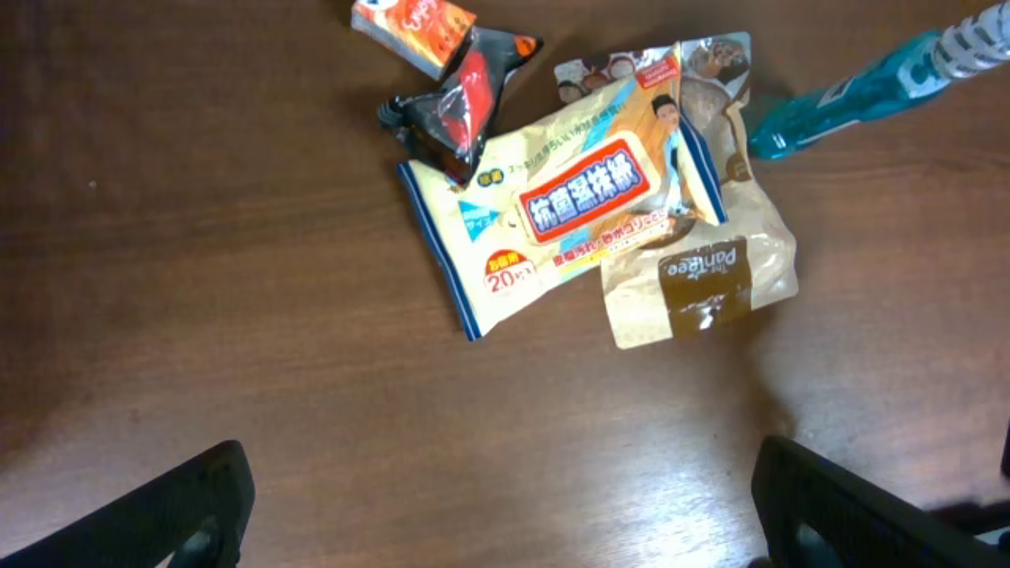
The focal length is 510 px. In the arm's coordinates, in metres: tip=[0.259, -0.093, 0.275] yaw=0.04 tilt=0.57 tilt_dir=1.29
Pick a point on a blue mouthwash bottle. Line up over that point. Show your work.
Blue mouthwash bottle: pixel (952, 54)
Where the gripper would land: (425, 360)
Offset right in the image: about 0.289 m
Offset up in the image: about 0.186 m
Image right, in the arm's axes = (cos(yaw), sin(yaw)) = (cos(0.04), sin(0.04)) = (0.999, 0.040)
Image up, in the arm's axes = (-sin(yaw), cos(yaw)) = (-0.040, 0.999)
Move = offset right * image right + offset up * image up = 0.289 * (0.999, 0.040) + 0.186 * (-0.040, 0.999) = (0.281, 0.197) m
Goal = tip + move = (0.259, -0.093) + (0.281, 0.197) = (0.540, 0.104) m
Distance to move = sqrt(0.281^2 + 0.197^2) = 0.343 m
Already lined up (within 0.02 m)? 0.343 >= 0.02, so no
